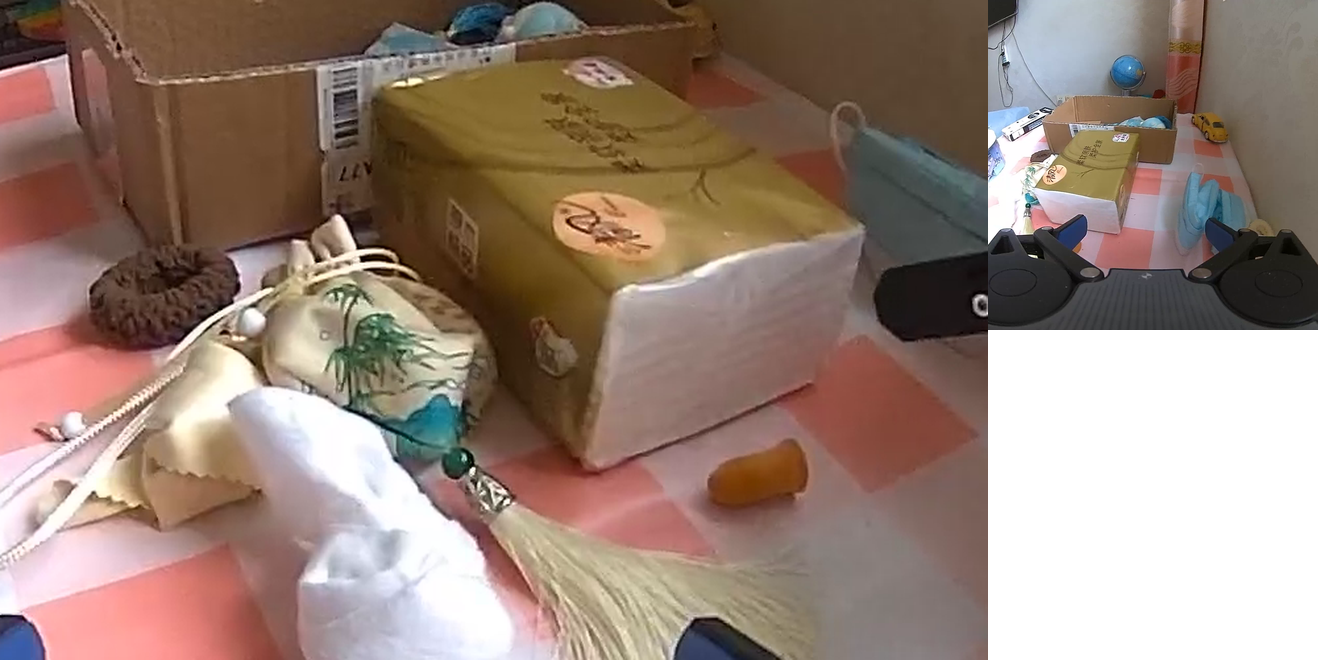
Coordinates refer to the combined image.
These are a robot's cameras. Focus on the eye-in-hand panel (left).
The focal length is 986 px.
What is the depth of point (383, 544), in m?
0.197
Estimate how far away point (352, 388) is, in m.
0.244
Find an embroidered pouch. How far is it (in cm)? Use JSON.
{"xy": [371, 346], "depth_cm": 24.4}
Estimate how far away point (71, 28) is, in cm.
36.9
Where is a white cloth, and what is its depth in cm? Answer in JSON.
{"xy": [385, 564], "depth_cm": 19.1}
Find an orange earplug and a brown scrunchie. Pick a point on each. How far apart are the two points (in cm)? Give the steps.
Orange earplug: pixel (760, 478), depth: about 24.2 cm
Brown scrunchie: pixel (161, 293), depth: about 31.2 cm
Gap across the image: about 17.7 cm
Depth gap = 31.2 - 24.2 = 7.0 cm
Total distance = sqrt(gap across the image^2 + depth gap^2) = sqrt(17.7^2 + 7.0^2) = 19.0 cm
